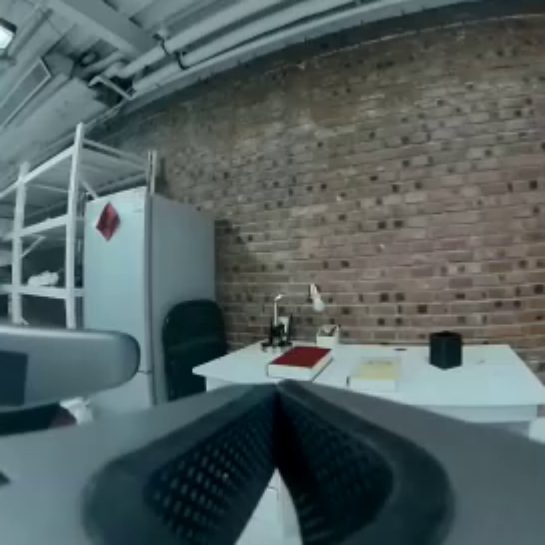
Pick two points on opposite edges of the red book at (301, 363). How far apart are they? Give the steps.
Actual size ≈ 20.9 cm
Edge pixels: (269, 363), (327, 363)
Size in pixels = 327 - 269 = 58 px
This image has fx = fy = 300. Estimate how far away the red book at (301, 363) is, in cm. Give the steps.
Depth = focal length · actual size / size in pixels = 300 · 20.9 / 58 = 108.1 cm
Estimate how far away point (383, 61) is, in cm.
146.7
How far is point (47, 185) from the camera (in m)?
2.097
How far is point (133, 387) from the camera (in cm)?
125.6
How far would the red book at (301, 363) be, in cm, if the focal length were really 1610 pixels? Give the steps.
Depth = focal length · actual size / size in pixels = 1610 · 20.9 / 58 = 580.2 cm
